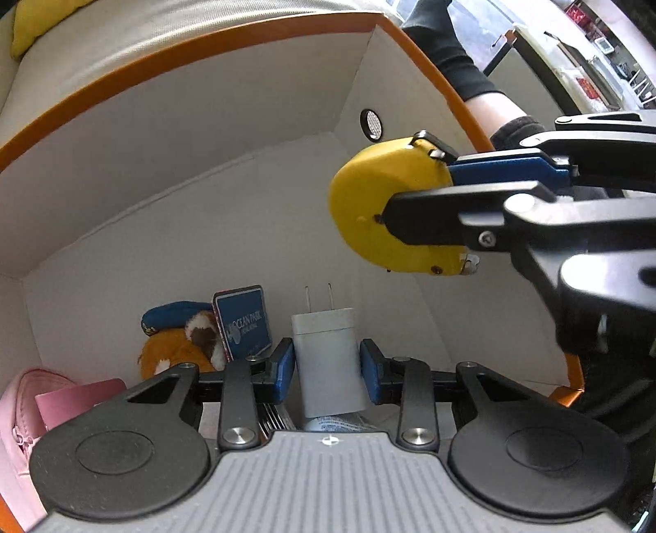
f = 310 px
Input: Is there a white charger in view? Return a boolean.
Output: true
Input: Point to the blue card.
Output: [244, 322]
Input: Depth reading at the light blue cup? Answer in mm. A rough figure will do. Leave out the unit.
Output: not in this picture
